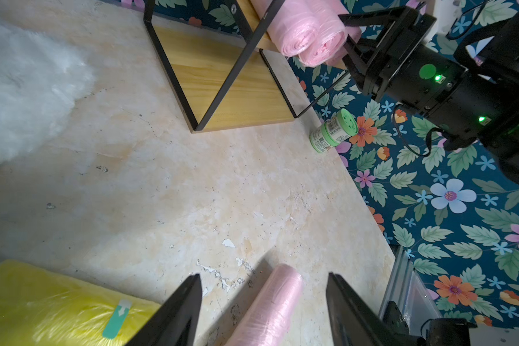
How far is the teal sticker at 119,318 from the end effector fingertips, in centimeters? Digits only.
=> 14.6
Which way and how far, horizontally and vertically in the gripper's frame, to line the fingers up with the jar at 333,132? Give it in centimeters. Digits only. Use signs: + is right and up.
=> 16.5, -4.2
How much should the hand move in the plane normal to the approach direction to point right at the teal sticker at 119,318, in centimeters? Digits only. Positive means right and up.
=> -12.0, -7.9
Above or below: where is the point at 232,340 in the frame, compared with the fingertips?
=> below
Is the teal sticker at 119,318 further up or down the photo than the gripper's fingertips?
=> down
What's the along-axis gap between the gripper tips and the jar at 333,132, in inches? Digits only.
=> 16.4
